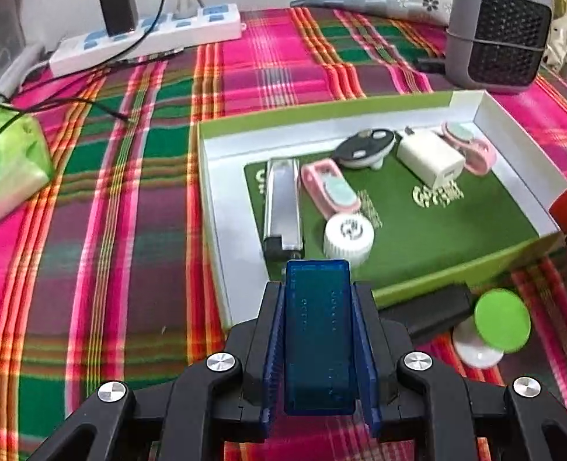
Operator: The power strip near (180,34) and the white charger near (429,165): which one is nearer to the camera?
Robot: The white charger.
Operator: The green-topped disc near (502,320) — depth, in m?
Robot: 0.148 m.
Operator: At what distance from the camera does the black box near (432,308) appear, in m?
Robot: 0.159 m.
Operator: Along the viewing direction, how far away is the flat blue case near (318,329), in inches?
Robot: 4.3 in.
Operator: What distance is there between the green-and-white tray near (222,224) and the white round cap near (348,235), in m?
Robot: 0.080 m.
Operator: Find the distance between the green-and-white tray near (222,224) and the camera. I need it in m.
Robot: 0.222 m.
